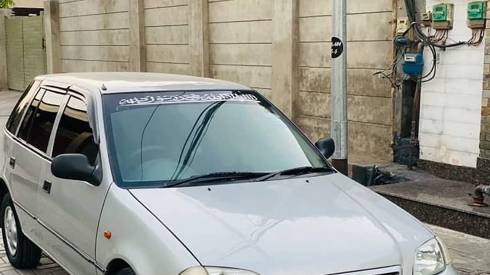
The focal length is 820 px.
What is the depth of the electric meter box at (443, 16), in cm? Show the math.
Opposite edges: (442, 3), (442, 29)
Real span ≈ 31.0 cm
Span in pixels = 29 − 3 = 26 px
Depth = focal length × real span / span in pixels = 820 × 31.0 / 26 = 977.7 cm
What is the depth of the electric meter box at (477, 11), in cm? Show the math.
Opposite edges: (476, 1), (476, 19)
Real span ≈ 20.4 cm
Span in pixels = 19 − 1 = 18 px
Depth = focal length × real span / span in pixels = 820 × 20.4 / 18 = 929.3 cm
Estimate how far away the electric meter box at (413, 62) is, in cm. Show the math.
Opposite edges: (412, 52), (412, 75)
Real span ≈ 28.1 cm
Span in pixels = 75 − 52 = 23 px
Depth = focal length × real span / span in pixels = 820 × 28.1 / 23 = 1001.8 cm
